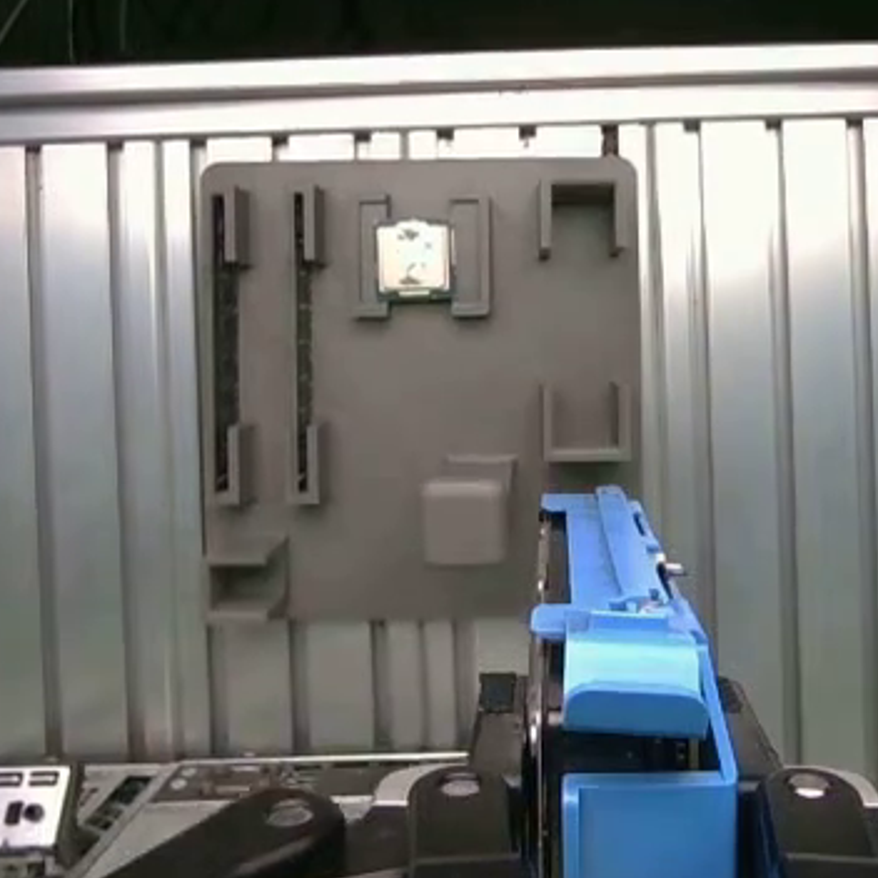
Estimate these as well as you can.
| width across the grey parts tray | 19.8 centimeters |
